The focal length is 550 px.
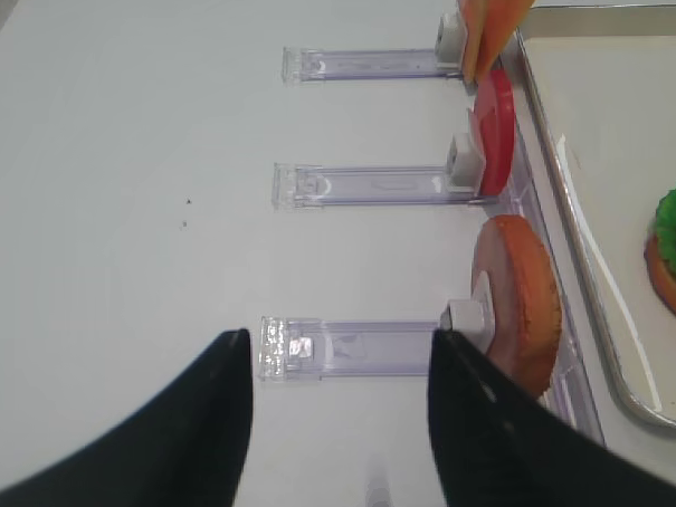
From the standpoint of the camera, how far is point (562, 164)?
390 millimetres

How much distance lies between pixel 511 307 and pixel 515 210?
0.456 feet

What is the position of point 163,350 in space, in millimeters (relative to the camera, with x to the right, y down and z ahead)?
(-107, 59, 341)

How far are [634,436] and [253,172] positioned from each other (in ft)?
0.965

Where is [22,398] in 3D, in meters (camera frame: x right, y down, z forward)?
(-0.186, 0.085, 0.330)

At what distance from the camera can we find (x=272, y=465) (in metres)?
0.301

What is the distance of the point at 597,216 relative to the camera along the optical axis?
0.365m

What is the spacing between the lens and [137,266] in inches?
14.75

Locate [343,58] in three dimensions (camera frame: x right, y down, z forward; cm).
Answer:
(0.5, -17.4, 48.1)

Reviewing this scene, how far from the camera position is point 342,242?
375 mm

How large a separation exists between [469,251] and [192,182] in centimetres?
20.9

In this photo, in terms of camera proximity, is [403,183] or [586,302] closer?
[586,302]

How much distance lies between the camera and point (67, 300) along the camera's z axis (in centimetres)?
36.3

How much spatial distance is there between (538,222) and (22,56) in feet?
1.551

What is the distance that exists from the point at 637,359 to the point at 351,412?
0.532 ft

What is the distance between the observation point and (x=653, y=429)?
29.0 cm

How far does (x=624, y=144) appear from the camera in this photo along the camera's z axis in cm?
39.7

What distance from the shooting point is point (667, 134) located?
401 mm

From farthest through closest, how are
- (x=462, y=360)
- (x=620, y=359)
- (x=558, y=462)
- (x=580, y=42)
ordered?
(x=580, y=42) → (x=620, y=359) → (x=462, y=360) → (x=558, y=462)

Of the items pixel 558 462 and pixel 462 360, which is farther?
pixel 462 360

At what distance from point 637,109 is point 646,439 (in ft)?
0.827

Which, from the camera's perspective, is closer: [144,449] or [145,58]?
[144,449]

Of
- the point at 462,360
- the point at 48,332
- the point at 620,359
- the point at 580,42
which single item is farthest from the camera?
the point at 580,42
